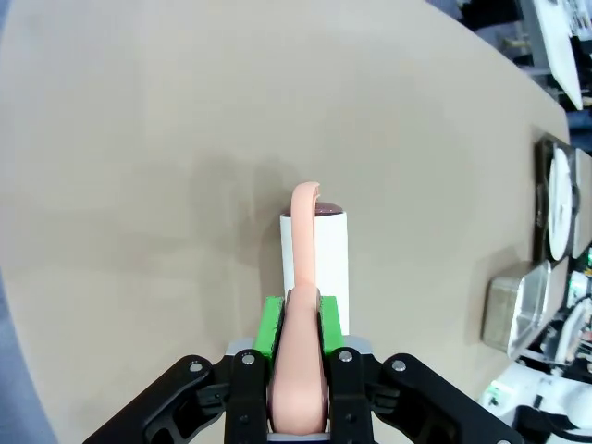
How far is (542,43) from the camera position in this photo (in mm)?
726

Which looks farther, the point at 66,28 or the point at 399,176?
the point at 399,176

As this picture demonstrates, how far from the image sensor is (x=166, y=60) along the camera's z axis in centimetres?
18.2

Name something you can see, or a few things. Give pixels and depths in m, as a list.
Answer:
- tray [538, 185]: 0.532 m
- lint roller [310, 254]: 0.173 m
- steel pan [513, 310]: 0.384 m

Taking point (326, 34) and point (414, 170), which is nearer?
point (326, 34)

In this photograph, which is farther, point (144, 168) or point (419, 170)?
point (419, 170)

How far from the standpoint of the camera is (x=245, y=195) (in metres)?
0.22

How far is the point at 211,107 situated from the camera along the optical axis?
0.663 ft

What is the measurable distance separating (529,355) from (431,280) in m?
2.06

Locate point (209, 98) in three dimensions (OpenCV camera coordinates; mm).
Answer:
(-55, -82, 201)

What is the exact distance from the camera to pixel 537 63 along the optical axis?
0.84m

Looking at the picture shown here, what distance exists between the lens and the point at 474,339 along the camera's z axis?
431 mm

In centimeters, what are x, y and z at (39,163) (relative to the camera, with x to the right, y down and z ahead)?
(-14.4, -3.6, 14.8)

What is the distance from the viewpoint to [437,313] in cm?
36.1

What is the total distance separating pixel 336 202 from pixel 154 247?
142 millimetres

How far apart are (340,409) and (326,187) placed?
0.625 feet

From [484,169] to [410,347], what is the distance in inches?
9.92

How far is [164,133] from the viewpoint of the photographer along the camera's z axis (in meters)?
0.19
